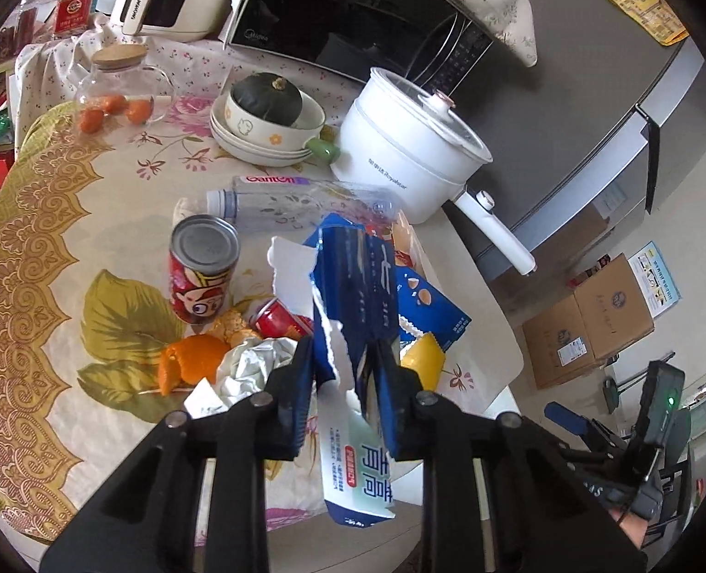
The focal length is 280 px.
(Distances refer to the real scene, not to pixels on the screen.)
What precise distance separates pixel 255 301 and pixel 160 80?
44.3cm

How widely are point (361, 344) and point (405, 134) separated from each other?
12.04 inches

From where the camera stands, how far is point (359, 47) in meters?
0.367

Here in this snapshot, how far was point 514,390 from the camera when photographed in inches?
35.39

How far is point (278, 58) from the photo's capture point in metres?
0.371

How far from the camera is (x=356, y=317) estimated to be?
11.1cm

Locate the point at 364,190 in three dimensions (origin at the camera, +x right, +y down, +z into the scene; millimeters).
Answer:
(16, -130, 366)

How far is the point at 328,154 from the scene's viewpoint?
1.136 ft

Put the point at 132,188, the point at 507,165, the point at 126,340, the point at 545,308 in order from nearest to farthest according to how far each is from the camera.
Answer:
the point at 126,340, the point at 132,188, the point at 507,165, the point at 545,308

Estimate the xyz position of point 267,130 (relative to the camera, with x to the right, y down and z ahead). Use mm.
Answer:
(-107, -197, 306)

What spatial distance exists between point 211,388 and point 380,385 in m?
0.128

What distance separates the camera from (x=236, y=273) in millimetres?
267

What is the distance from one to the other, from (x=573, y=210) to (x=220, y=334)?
2.075 feet

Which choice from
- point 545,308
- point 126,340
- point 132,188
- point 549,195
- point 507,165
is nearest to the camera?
point 126,340

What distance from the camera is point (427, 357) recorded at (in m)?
0.240

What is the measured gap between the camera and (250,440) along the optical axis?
0.199ft

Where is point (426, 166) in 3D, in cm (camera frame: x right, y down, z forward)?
(9.8, -15.9, 34.4)

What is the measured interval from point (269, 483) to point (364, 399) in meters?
0.157

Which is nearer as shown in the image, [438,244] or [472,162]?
[472,162]

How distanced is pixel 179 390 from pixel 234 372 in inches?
2.53

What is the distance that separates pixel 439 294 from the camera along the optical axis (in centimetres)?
27.3

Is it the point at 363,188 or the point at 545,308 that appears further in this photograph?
the point at 545,308

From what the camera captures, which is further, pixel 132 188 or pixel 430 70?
pixel 430 70
